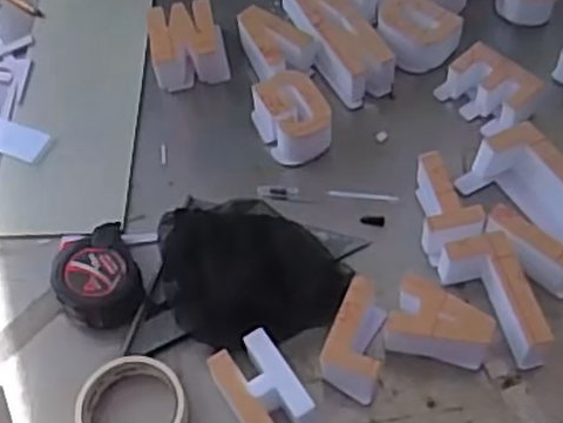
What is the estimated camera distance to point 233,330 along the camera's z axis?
0.702m

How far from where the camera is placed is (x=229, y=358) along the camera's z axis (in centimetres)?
68.5

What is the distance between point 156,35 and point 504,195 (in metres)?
0.407

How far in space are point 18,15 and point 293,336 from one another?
21.74 inches

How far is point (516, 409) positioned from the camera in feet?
2.293

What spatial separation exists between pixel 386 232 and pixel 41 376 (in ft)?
1.134

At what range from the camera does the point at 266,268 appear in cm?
72.6

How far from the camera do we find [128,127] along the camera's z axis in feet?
2.914

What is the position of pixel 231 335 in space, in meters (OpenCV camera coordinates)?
(-0.042, 0.104, 0.701)

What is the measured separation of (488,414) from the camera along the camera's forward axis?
0.698 metres

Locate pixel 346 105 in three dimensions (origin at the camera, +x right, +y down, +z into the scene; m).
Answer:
(0.070, -0.115, 0.896)

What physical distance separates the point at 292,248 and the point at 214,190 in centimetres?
14.4

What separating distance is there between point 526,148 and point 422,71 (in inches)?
6.97

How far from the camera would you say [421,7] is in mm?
907

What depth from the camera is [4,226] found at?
0.830m

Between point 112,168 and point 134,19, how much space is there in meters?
0.218

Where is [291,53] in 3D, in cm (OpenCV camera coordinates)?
(1.1, -17.2, 89.8)

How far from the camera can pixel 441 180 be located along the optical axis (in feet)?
2.559
